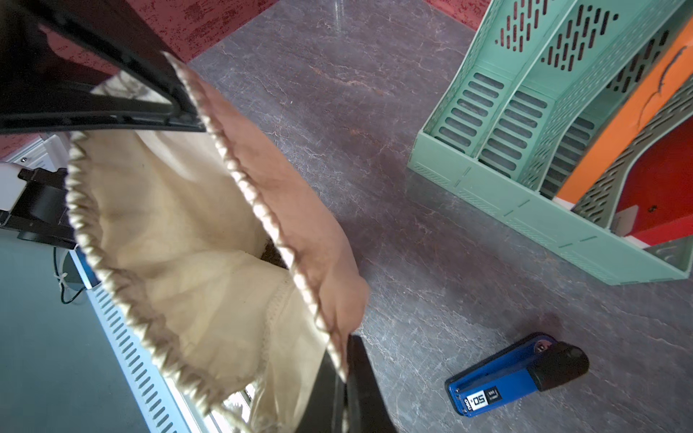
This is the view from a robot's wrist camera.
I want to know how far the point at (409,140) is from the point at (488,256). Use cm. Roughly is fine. 22
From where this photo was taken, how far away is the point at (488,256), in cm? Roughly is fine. 37
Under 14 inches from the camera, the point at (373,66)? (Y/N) N
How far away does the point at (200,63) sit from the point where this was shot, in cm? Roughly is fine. 54
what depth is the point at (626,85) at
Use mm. 379
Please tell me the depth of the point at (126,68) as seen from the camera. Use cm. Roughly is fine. 8
